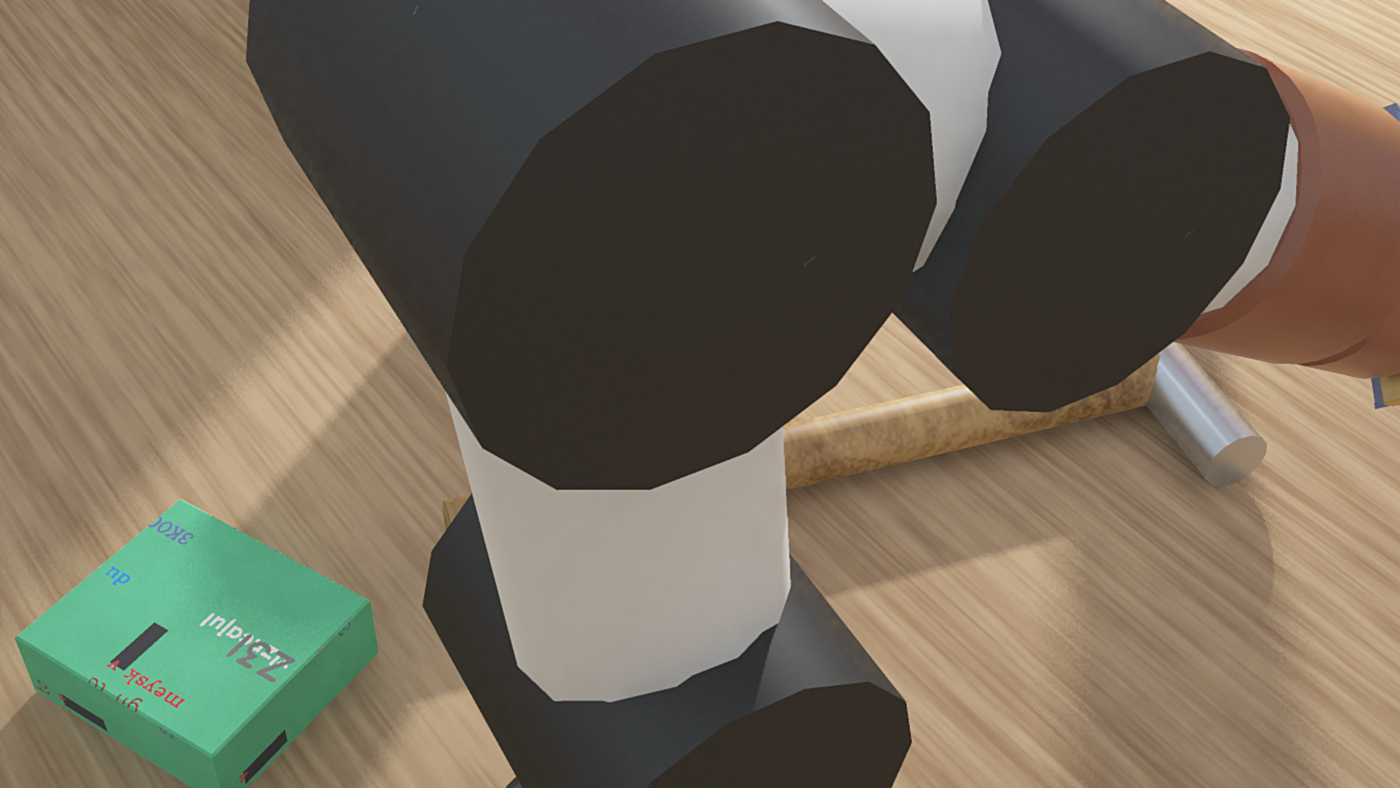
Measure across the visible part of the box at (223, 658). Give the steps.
Actual size ≈ 9.1 cm
Edge pixels: (90, 575), (316, 716)
Size in the image = √((316 − 90)² + (716 − 575)²) = 266 px
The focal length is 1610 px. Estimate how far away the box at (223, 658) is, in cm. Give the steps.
Distance = focal length × actual size ÷ size in the image = 1610 × 9.1 ÷ 266 = 55.1 cm
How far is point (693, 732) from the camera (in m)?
0.33
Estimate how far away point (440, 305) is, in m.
0.23
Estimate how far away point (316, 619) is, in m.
0.53
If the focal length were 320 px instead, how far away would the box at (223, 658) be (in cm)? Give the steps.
Distance = focal length × actual size ÷ size in the image = 320 × 9.1 ÷ 266 = 10.9 cm
